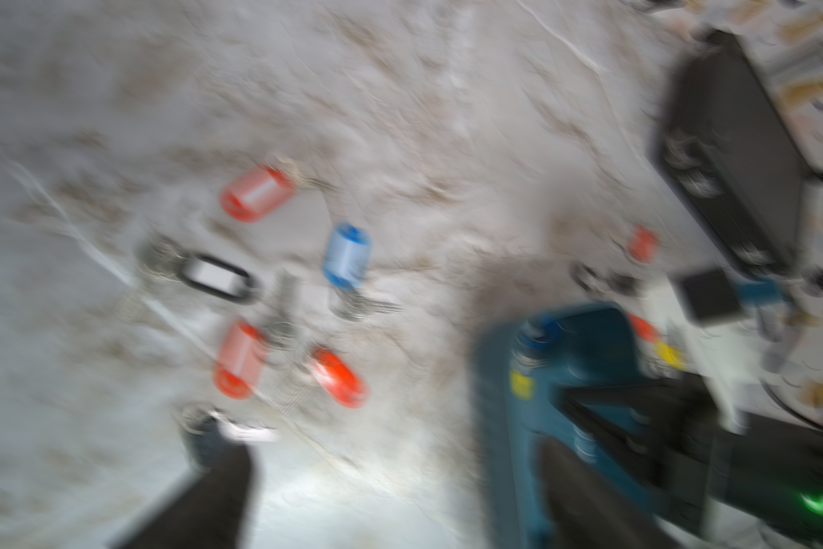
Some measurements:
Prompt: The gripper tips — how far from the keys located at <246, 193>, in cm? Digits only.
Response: 20.4

